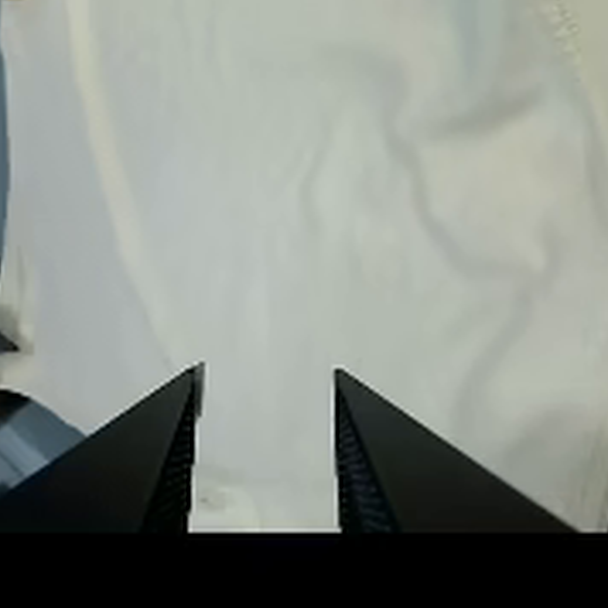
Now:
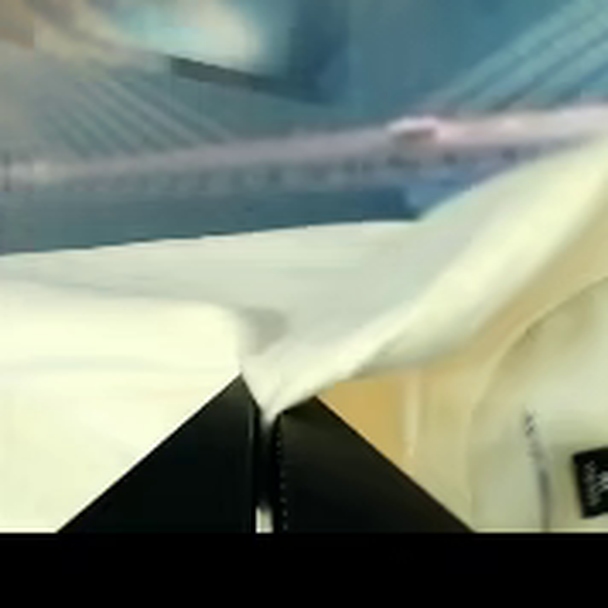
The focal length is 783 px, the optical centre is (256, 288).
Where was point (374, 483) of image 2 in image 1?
on the gripper
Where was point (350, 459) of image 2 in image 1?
on the gripper
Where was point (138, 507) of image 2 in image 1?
on the gripper
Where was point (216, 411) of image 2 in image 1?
on the gripper
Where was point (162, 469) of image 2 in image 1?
on the gripper
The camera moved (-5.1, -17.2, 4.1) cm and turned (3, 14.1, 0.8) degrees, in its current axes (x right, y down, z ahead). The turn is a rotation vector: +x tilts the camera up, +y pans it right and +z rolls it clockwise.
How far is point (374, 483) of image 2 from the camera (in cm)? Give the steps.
In image 1: it moves with the camera, so can't triangulate
Depth by eye: about 13.7 cm
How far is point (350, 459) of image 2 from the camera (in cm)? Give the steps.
In image 1: it moves with the camera, so can't triangulate
Depth by eye: about 14.7 cm
